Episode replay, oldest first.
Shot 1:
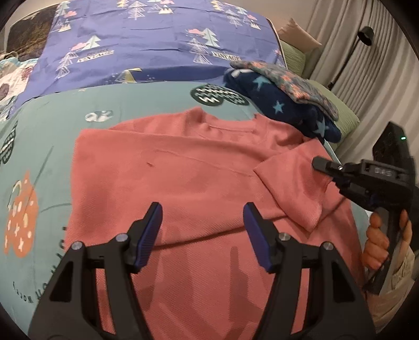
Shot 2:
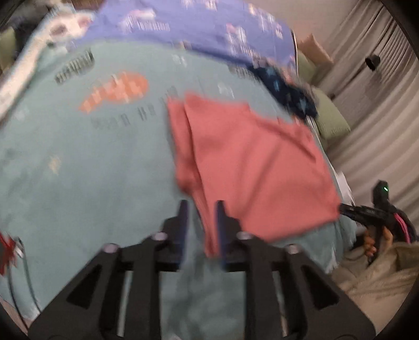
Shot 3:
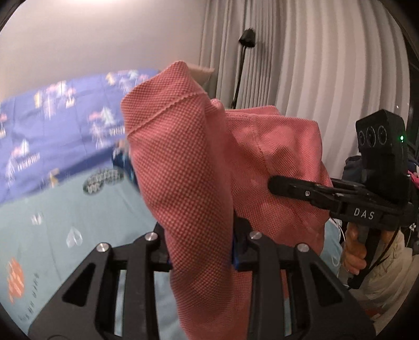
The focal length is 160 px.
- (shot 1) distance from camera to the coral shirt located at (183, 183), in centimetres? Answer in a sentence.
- Looking through the camera, the coral shirt located at (183, 183) is about 16.2 cm away.
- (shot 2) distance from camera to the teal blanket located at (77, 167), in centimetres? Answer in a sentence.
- Along the camera's viewing axis, the teal blanket located at (77, 167) is 17.0 cm out.
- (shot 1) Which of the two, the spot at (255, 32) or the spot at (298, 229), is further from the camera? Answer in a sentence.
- Between the spot at (255, 32) and the spot at (298, 229), the more distant from the lens is the spot at (255, 32).
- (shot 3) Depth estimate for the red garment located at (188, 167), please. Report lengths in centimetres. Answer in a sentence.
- The z-distance from the camera to the red garment located at (188, 167) is 6.8 cm.
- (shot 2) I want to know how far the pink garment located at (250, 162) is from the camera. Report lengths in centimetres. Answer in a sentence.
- The z-distance from the camera to the pink garment located at (250, 162) is 23.9 cm.
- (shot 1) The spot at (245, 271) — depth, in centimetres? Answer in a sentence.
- Relative to the camera, the spot at (245, 271) sits at a depth of 12.3 cm.
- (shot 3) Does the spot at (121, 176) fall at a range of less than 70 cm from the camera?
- Yes
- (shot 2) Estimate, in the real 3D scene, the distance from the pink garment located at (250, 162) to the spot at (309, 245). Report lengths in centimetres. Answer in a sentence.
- Measured in 3D, the distance from the pink garment located at (250, 162) to the spot at (309, 245) is 19.1 cm.
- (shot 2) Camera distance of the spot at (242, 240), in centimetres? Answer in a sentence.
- Measured from the camera, the spot at (242, 240) is 7.8 cm away.
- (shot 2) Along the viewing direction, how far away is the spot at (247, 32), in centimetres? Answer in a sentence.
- The distance from the camera to the spot at (247, 32) is 77.9 cm.
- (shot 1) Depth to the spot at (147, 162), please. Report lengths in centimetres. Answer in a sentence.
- From where the picture was taken, the spot at (147, 162) is about 16.3 cm away.
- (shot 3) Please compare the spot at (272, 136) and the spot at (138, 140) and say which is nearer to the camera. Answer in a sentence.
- Between the spot at (272, 136) and the spot at (138, 140), the one more in the foreground is the spot at (138, 140).
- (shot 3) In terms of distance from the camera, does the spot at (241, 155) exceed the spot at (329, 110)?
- No
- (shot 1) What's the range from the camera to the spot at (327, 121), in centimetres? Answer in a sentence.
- The camera sees the spot at (327, 121) at a depth of 28.5 cm.
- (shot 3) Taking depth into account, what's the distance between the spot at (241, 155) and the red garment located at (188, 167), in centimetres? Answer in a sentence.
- The distance from the spot at (241, 155) to the red garment located at (188, 167) is 7.7 cm.
